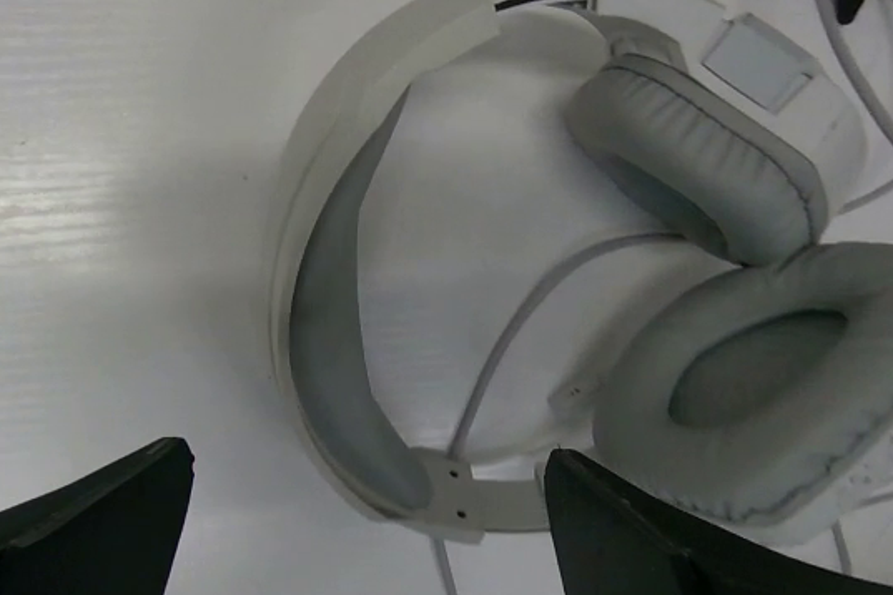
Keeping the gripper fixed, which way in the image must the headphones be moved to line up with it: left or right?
left
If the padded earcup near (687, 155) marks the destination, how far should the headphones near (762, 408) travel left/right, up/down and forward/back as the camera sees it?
left 26 millimetres, then up 75 millimetres, then back 7 millimetres
